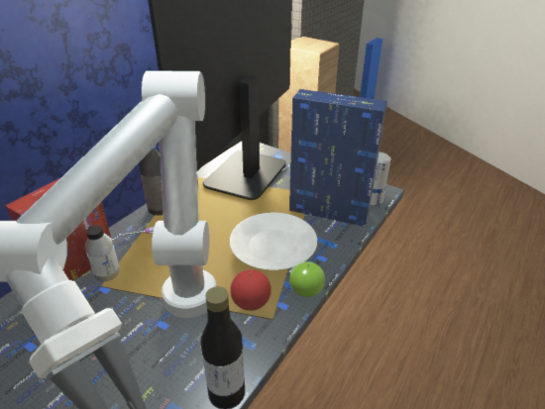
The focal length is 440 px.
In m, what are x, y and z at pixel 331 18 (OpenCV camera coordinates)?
(0.334, -1.053, 2.494)

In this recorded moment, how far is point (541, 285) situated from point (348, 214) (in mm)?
1640

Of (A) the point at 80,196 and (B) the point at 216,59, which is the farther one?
(B) the point at 216,59

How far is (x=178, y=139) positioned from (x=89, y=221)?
0.318 m

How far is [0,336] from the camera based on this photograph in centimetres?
81.7

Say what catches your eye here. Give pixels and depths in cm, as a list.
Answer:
- bottle (222, 353): 61.9 cm
- monitor (230, 52): 99.9 cm
- box (334, 154): 98.4 cm
- plate (273, 241): 101.9 cm

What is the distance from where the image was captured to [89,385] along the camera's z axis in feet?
1.779

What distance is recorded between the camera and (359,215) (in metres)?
1.053

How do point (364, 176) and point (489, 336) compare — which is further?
point (489, 336)

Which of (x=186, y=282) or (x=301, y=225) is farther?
(x=301, y=225)

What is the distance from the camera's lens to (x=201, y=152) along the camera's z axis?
991mm

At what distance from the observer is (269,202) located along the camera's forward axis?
1148 mm

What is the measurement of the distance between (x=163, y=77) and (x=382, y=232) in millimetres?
2000

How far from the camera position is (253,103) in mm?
1112

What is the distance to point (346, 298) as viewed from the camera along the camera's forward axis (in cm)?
210.1

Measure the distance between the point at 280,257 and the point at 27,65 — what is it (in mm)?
768

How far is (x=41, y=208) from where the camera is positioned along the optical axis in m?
0.594

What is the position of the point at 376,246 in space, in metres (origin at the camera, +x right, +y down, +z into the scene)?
(0.565, 0.227, 2.404)
